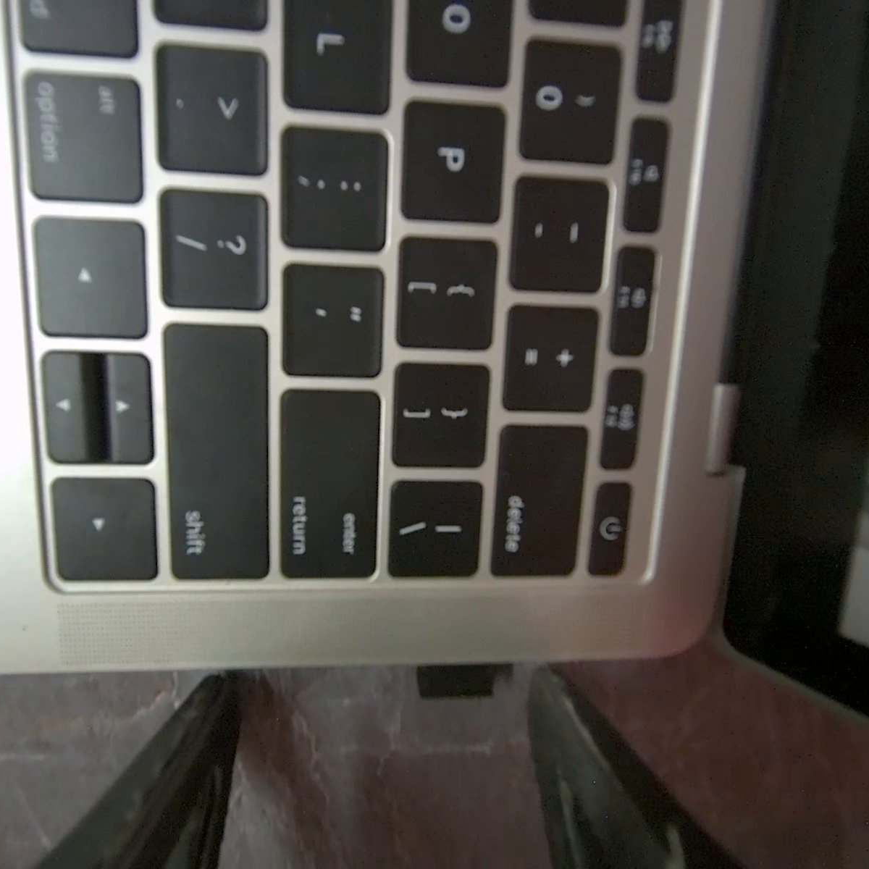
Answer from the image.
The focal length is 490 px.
Check: the laptop lies to the left of the end effector? Yes or no?
yes
please estimate depth for the laptop
Use cm. Round it.
8 cm
Using the camera on the wrist, should the hand be nudged up or down to point right at the laptop?
up
